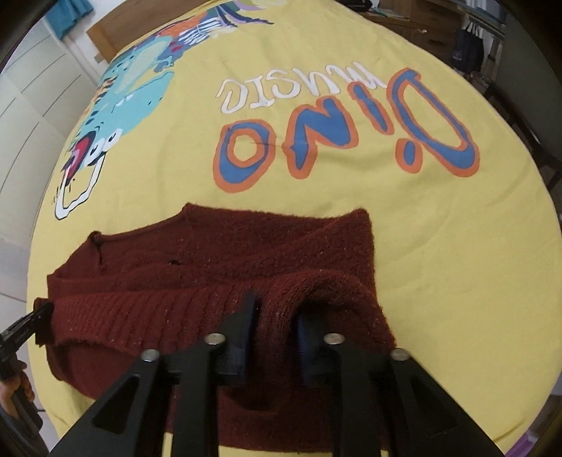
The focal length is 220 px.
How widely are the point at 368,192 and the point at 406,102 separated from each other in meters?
0.19

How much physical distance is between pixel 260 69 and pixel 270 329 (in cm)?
41.9

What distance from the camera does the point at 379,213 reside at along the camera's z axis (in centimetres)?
18.2

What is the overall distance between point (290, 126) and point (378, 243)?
167mm

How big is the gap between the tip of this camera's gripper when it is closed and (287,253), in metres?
0.04

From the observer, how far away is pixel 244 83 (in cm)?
29.8

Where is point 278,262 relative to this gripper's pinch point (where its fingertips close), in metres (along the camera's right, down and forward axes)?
(0.000, -0.020, 0.035)

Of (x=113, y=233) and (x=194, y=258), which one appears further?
(x=113, y=233)

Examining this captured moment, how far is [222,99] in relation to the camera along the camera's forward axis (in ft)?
0.95

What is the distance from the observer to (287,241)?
176 mm

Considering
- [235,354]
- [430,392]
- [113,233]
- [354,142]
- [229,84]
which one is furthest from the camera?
[229,84]

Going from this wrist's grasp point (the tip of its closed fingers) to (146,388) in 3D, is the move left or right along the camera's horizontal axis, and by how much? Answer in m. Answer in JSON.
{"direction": "left", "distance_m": 0.043}

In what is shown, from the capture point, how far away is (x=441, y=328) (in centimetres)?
13.9

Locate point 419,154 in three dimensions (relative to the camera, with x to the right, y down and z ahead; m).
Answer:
(0.152, -0.092, 0.183)

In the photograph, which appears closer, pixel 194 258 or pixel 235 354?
pixel 235 354

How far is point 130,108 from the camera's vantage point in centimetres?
39.1

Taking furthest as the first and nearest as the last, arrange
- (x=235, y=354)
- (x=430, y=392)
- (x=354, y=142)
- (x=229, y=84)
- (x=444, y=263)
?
1. (x=229, y=84)
2. (x=354, y=142)
3. (x=444, y=263)
4. (x=235, y=354)
5. (x=430, y=392)

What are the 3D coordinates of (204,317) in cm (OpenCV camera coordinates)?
(-4.4, 4.6, 12.1)

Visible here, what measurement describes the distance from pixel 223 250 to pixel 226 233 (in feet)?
0.05

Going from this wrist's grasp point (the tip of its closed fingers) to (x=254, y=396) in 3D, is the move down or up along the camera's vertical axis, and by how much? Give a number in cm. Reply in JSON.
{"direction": "down", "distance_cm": 4.6}

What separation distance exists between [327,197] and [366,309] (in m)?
0.12

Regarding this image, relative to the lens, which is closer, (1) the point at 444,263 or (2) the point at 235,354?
(2) the point at 235,354

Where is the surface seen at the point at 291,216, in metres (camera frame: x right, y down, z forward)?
(0.013, -0.021, 0.187)

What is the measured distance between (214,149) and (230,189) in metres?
0.07

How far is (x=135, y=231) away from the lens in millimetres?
223

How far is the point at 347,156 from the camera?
0.671 feet

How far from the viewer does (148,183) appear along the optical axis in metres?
0.26
